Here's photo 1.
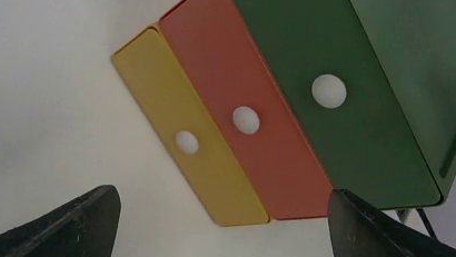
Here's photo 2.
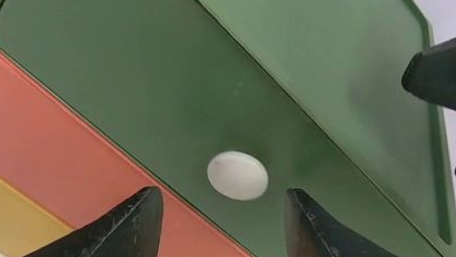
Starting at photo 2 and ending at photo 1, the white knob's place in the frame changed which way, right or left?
right
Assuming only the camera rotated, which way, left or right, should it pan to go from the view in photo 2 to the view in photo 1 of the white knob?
left
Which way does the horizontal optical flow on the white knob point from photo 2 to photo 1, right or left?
right
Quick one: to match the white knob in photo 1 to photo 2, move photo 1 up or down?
down
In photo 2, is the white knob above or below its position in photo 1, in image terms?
below
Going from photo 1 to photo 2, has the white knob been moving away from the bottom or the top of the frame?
the top
